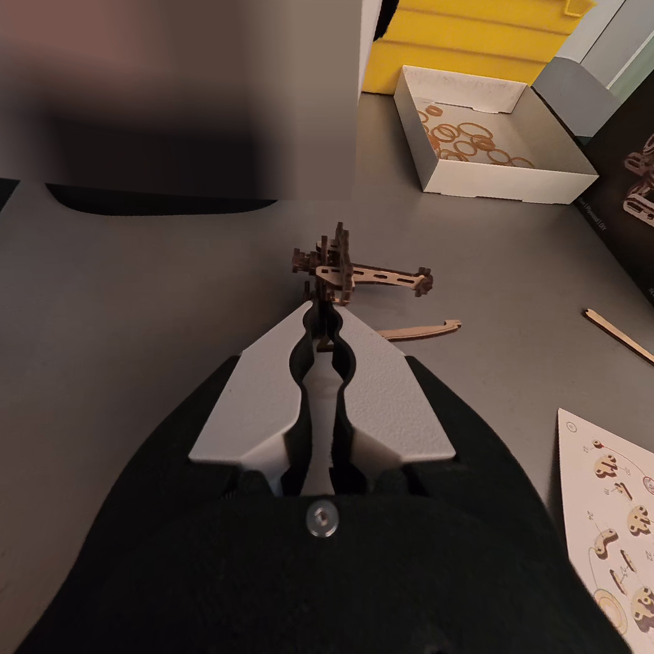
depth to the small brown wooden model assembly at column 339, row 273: 0.14 metres
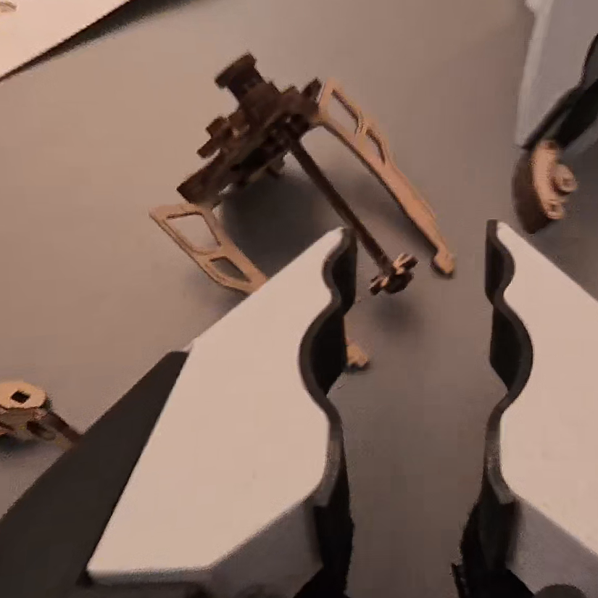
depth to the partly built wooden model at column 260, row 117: 0.17 metres
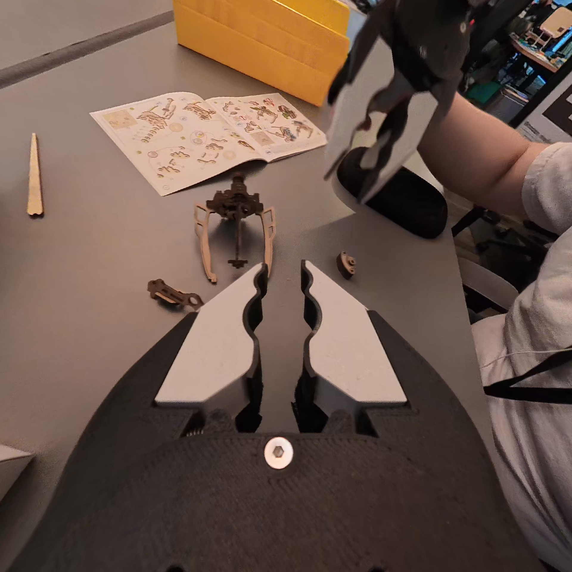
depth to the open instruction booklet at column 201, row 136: 0.29 metres
